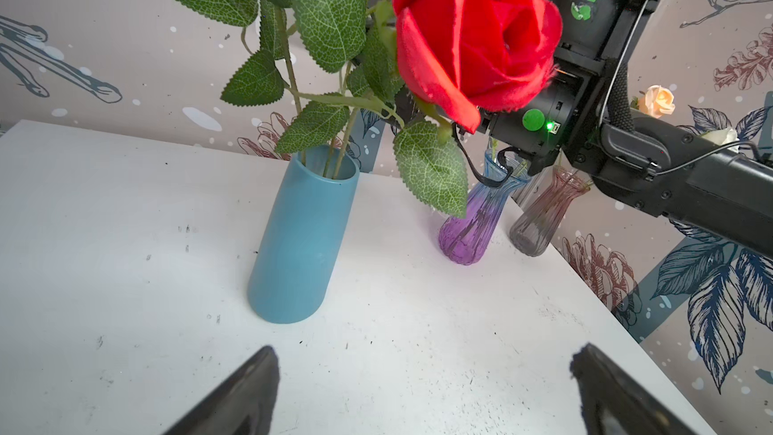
**Question:** If the blue vase at (301, 241) were pushed sideways until it fit snugly against the purple vase at (464, 233), which way would it travel in the photo, left or right?
A: right B: left
**Answer:** A

**Question:** Of the purple vase at (464, 233) and the blue vase at (301, 241), how many sit further left in the photo than the blue vase at (301, 241): one or none?
A: none B: one
**Answer:** A

